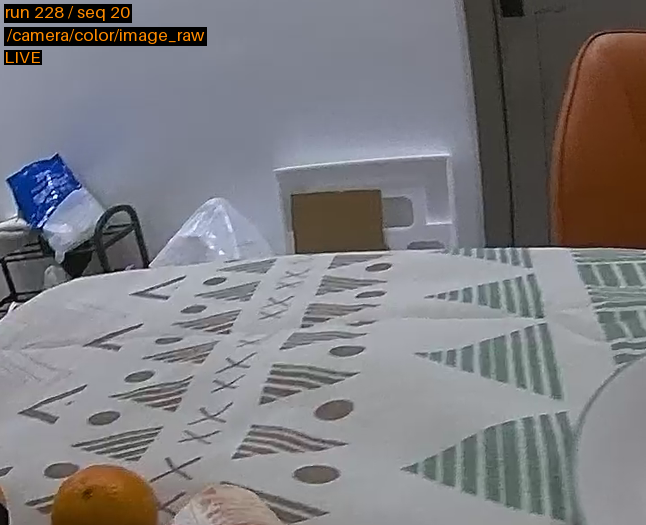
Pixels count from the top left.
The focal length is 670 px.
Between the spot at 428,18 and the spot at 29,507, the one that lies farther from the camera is the spot at 428,18.
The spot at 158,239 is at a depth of 77.2 in.
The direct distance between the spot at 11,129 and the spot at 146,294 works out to 69.1 in.
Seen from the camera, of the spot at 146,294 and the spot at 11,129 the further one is the spot at 11,129.
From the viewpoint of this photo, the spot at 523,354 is 12.8 in away.
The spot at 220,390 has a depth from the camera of 13.3 in.
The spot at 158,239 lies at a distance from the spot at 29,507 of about 68.5 in.
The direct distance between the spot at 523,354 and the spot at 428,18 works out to 54.4 in.
